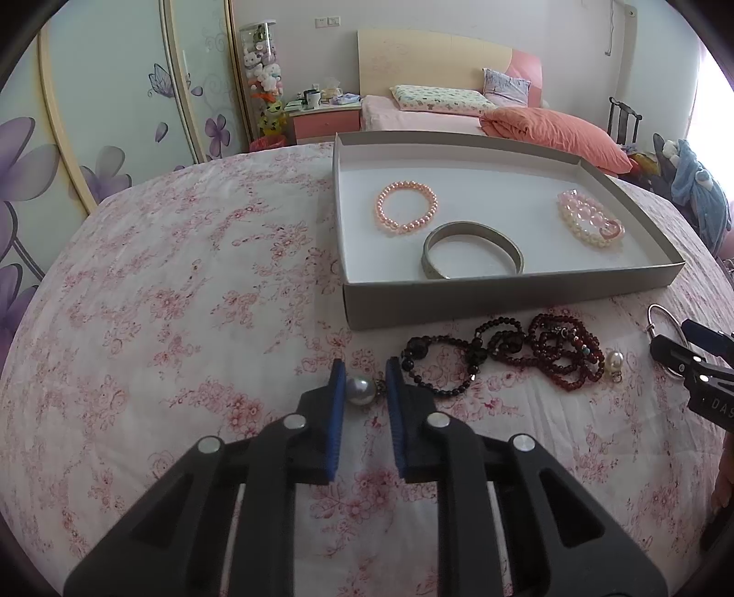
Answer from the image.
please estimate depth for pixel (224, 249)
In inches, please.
7.5 in.
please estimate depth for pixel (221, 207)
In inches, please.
9.1 in.
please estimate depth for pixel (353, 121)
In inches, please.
62.0 in.
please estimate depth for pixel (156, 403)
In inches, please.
4.5 in.
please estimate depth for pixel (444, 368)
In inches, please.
5.1 in.
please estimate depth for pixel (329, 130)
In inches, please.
63.6 in.
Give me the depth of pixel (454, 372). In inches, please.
5.0 in.
